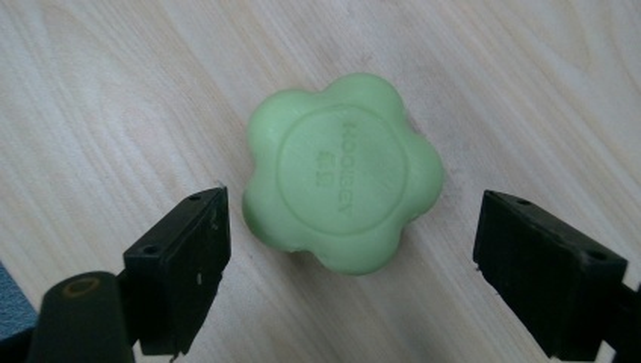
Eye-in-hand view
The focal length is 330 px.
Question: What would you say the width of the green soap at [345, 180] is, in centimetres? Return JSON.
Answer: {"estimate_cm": 5.6}

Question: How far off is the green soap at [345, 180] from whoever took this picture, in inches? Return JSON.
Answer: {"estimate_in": 3.8}

